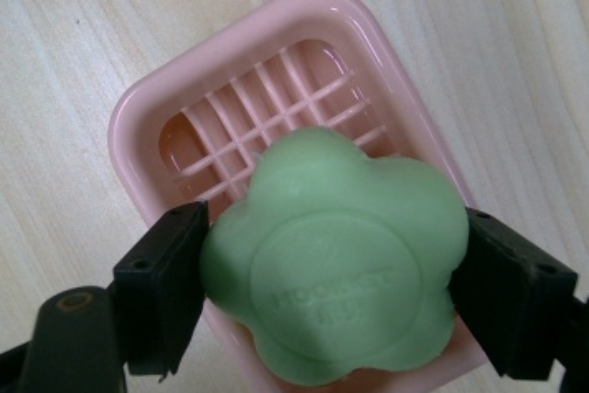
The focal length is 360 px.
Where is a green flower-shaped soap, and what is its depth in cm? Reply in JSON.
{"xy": [335, 255], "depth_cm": 6.8}
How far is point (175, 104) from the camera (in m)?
0.104
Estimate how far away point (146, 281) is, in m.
0.064
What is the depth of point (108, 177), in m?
0.134
